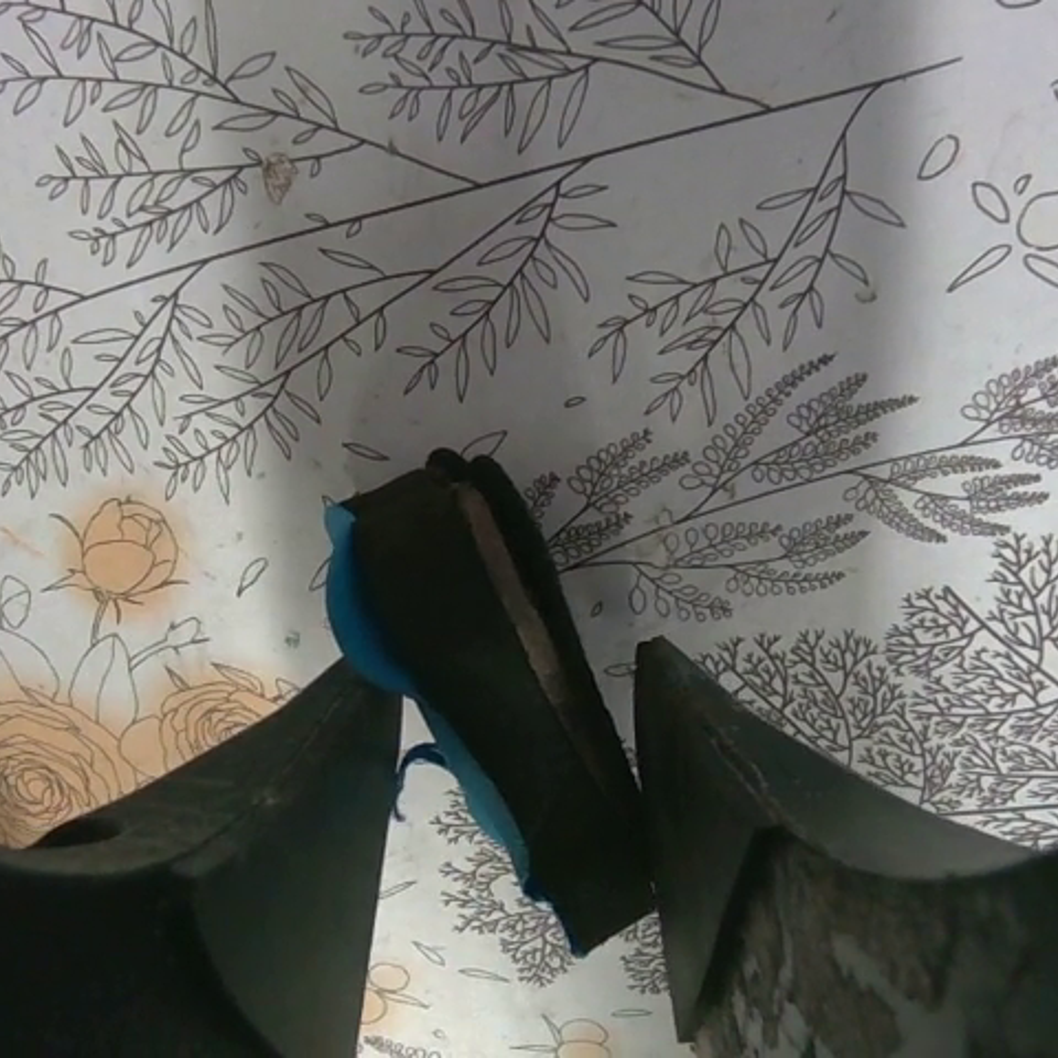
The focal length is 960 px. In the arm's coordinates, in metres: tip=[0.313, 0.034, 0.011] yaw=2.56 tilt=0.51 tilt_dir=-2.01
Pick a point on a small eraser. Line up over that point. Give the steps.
Small eraser: at (481, 618)
Going straight down, the gripper lands at: (514, 651)
Offset right in the picture ≈ -0.002 m
Offset up in the picture ≈ 0.016 m
Picture right, in the arm's axes = (cos(yaw), sin(yaw)) = (cos(2.56), sin(2.56)) = (-0.836, 0.549)
Picture up, in the arm's axes = (-sin(yaw), cos(yaw)) = (-0.549, -0.836)
Move = offset right × picture right + offset up × picture up = -0.002 × (-0.836, 0.549) + 0.016 × (-0.549, -0.836) = (-0.007, -0.014) m
Target = tip + move = (0.313, 0.034) + (-0.007, -0.014) = (0.306, 0.020) m
Length of the move = √((-0.007)² + (-0.014)²) = 0.016 m
Lined up before the move (within 0.02 m)? 0.016 < 0.02, so yes
